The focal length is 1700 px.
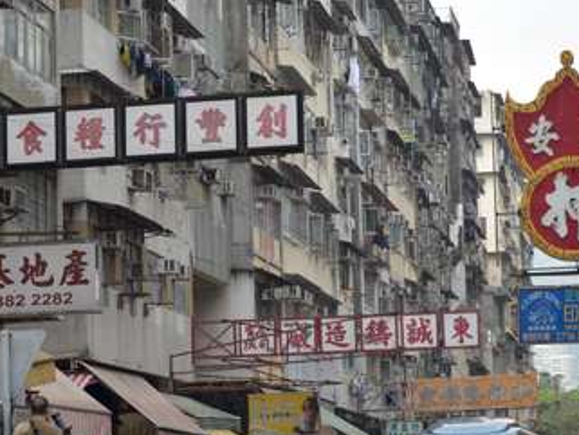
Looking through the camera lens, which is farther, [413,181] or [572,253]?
[413,181]

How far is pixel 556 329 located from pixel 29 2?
11.8 meters

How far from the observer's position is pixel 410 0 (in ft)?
262

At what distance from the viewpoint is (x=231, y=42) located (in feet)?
150

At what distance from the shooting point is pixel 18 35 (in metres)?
29.2

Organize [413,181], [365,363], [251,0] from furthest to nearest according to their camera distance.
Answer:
1. [413,181]
2. [365,363]
3. [251,0]

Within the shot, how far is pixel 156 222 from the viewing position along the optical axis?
3553 cm

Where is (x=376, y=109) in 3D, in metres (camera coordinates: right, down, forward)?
(3.36, -4.19, 66.18)

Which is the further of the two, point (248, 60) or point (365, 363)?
point (365, 363)

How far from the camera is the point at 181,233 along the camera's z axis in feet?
130

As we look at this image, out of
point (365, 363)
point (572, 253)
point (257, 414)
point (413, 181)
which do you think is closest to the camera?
point (572, 253)

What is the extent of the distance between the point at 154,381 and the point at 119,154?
18.2m

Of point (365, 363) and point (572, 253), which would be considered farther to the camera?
point (365, 363)

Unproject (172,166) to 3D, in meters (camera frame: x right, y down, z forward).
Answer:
(-2.67, -1.15, 39.00)

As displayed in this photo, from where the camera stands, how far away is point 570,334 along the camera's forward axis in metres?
33.0

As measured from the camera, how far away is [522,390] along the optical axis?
59920 millimetres

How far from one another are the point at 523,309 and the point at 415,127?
45567mm

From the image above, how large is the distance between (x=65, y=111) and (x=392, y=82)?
52.7 m

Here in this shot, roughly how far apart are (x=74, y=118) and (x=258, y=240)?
84.7 feet

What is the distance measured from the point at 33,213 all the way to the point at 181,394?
1198 centimetres

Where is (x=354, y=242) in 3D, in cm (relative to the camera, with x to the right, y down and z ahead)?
(230, 90, 6021)

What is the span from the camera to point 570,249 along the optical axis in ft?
81.0

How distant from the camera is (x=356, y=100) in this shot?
61.4 m
